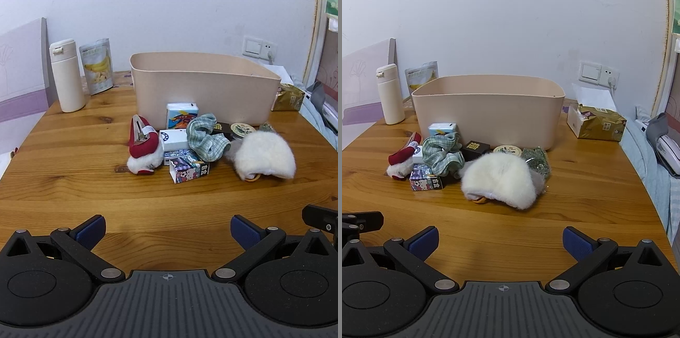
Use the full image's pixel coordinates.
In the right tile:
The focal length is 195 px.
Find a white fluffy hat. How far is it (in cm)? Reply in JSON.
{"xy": [503, 180], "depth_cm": 25.0}
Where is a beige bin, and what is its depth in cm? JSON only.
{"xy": [490, 117], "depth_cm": 31.9}
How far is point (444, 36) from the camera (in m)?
0.58
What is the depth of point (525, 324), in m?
0.04
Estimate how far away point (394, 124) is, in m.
0.49
